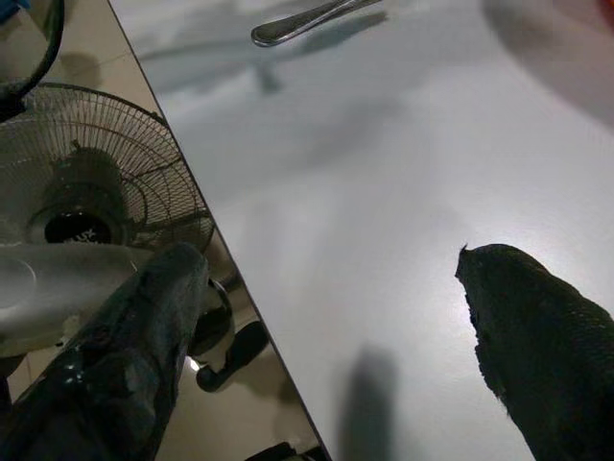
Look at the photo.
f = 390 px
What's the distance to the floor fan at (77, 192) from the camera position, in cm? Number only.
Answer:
56.5
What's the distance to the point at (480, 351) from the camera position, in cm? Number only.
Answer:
9.4
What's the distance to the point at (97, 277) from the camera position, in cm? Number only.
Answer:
40.1
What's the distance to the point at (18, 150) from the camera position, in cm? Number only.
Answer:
54.0
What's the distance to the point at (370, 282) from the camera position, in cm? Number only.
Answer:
16.1
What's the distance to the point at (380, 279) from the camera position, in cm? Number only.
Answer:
16.1
